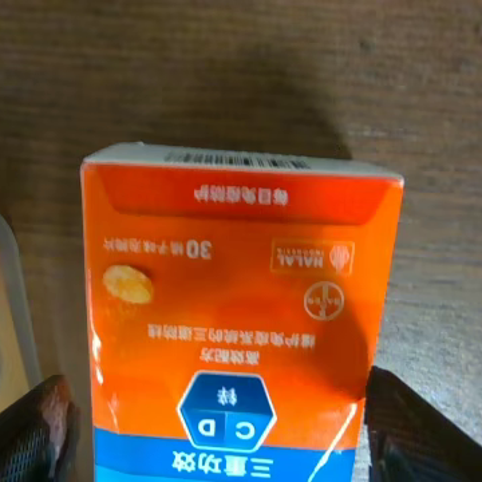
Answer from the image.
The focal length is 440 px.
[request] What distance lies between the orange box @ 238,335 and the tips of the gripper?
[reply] The orange box @ 238,335 is 16 mm away.
